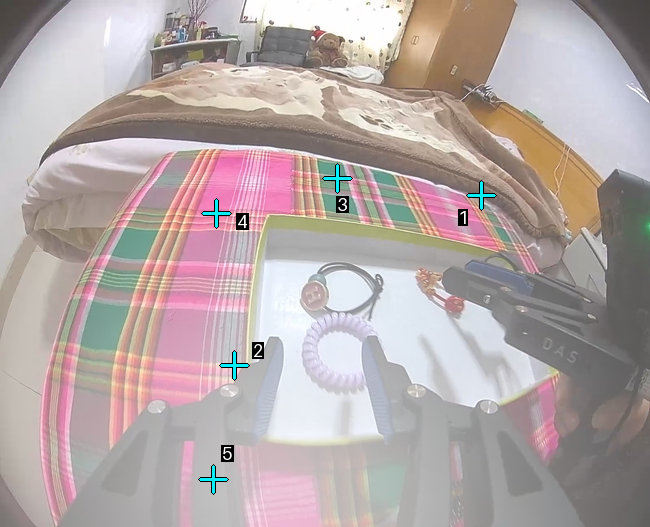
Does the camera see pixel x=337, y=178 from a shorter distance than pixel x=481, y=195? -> Yes
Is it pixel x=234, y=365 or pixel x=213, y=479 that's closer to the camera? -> pixel x=213, y=479
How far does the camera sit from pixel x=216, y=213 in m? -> 0.210
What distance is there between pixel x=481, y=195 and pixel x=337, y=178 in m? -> 0.415
